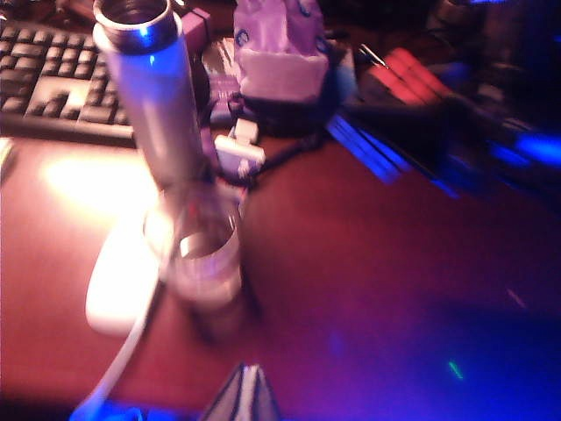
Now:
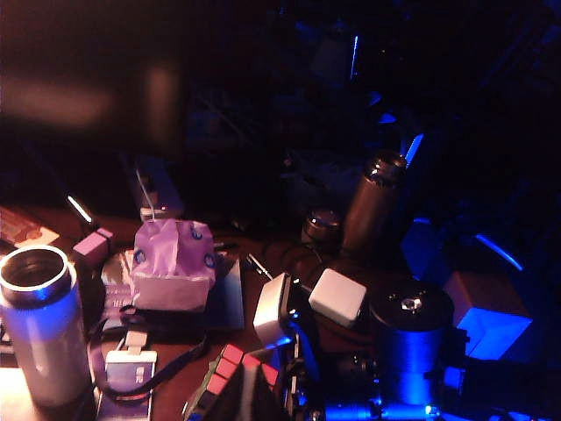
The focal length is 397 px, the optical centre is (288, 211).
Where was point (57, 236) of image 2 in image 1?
hidden
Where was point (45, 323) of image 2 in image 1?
[155, 78]
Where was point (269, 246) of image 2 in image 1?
[387, 36]
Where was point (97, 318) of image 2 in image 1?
[204, 106]
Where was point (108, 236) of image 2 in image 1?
[205, 17]
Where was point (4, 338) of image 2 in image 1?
[117, 116]
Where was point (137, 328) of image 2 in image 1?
[246, 118]
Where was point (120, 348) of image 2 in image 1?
[230, 136]
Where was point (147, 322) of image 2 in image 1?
[256, 113]
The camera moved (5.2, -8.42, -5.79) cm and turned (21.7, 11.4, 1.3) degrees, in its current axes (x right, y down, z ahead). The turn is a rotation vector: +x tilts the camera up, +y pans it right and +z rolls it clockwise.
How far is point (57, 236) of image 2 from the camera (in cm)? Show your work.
Same point in image 1: hidden, so can't triangulate
Depth ≈ 62.7 cm
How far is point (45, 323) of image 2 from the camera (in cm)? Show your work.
Same point in image 1: (155, 78)
Lens distortion: small
Corrected for the turn = (155, 78) rotated by (-21.7, -11.4, -1.3) degrees = (67, 233)
Disparity in y = 233 − 323 = -90 px
Pixels from centre = 233 − 211 = 22 px
Depth = (focal length × move down − pixels from centre × move ahead) ÷ disparity = (397 × (-8.42) − 22 × (-5.79)) ÷ (-90) = (-3342.74 − (-127.38)) ÷ (-90) = -3215.36 ÷ (-90) = 35.7 cm
